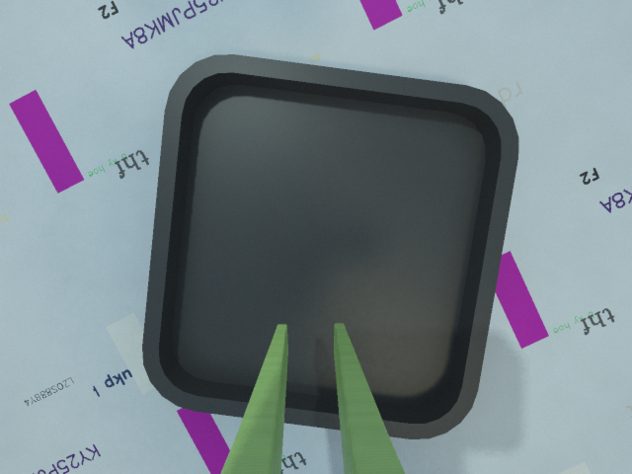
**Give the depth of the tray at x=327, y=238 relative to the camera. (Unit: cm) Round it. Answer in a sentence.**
The tray at x=327, y=238 appears at a camera distance of 15 cm.

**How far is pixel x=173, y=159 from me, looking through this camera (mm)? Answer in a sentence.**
The camera sees pixel x=173, y=159 at a depth of 140 mm.

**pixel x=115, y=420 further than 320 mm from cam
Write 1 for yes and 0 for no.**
0

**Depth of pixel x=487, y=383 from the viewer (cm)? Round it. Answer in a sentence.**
The estimated depth of pixel x=487, y=383 from the camera is 16 cm.

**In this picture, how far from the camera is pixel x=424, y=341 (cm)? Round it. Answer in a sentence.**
Pixel x=424, y=341 appears at a camera distance of 16 cm.

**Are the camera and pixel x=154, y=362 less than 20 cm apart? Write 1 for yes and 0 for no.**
1

